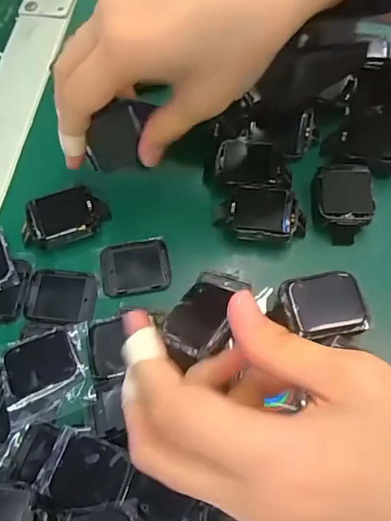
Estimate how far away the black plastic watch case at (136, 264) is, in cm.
27.2
